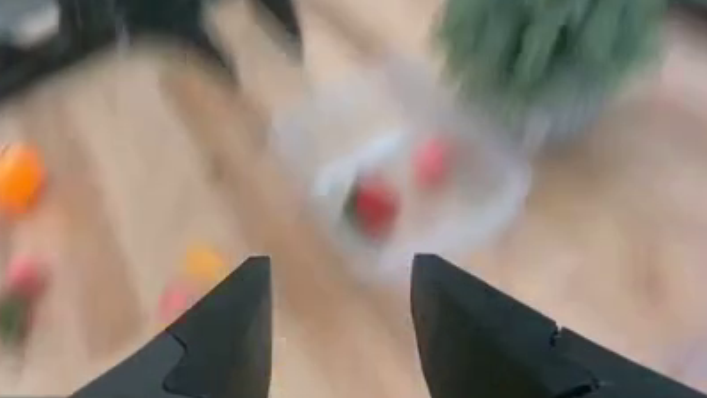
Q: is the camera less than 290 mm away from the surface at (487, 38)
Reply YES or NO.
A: NO
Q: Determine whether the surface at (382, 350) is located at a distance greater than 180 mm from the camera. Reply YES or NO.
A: YES
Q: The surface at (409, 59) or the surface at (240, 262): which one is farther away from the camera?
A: surface at (409, 59)
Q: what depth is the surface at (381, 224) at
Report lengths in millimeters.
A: 416
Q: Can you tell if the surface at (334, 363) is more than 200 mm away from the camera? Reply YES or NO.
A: YES
